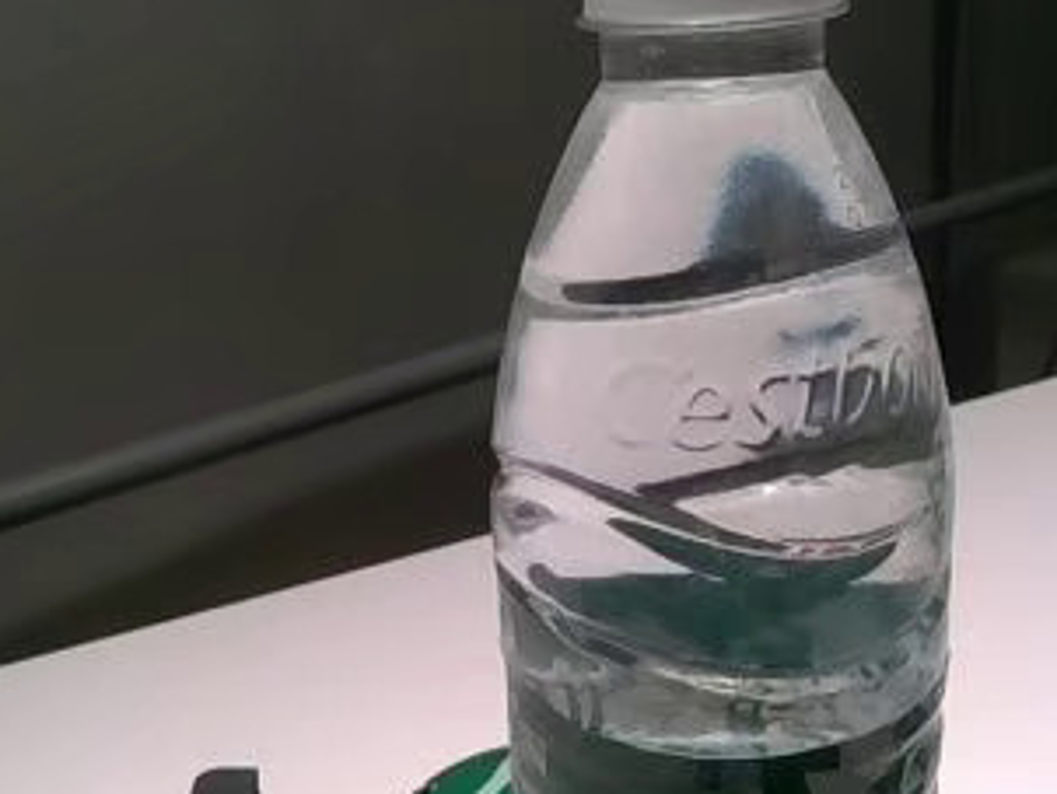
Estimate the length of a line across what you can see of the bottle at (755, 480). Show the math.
Real size ≈ 6.2 cm
Opposite edges: (495, 480), (950, 480)
Size in the image = 950 − 495 = 455 px
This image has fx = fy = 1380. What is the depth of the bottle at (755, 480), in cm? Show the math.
Depth = focal length × real size / size in the image = 1380 × 6.2 / 455 = 18.8 cm
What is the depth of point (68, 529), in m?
0.960
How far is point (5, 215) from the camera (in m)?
0.861
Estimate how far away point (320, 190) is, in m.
0.980
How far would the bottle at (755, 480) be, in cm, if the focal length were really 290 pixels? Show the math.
Depth = focal length × real size / size in the image = 290 × 6.2 / 455 = 4.0 cm
